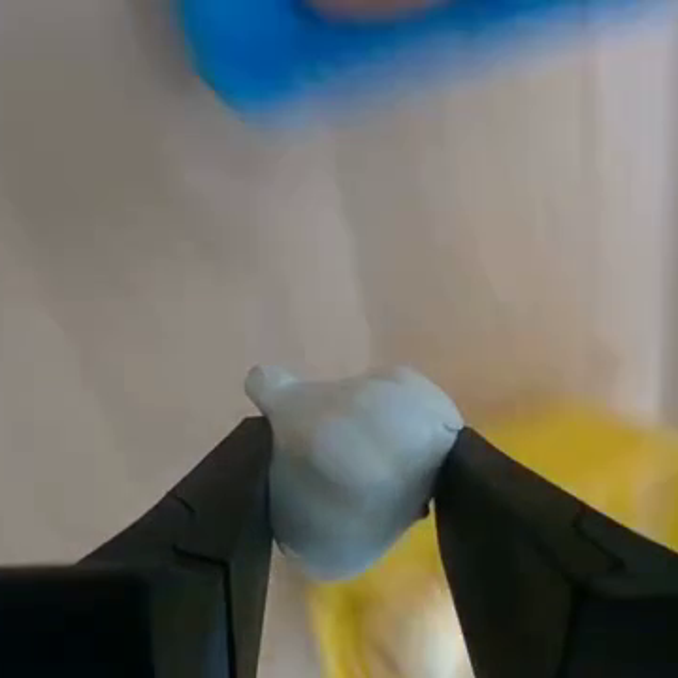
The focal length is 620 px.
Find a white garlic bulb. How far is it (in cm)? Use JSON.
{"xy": [353, 473], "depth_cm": 9.0}
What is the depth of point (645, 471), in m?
0.21
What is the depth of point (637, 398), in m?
0.28
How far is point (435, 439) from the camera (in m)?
0.10
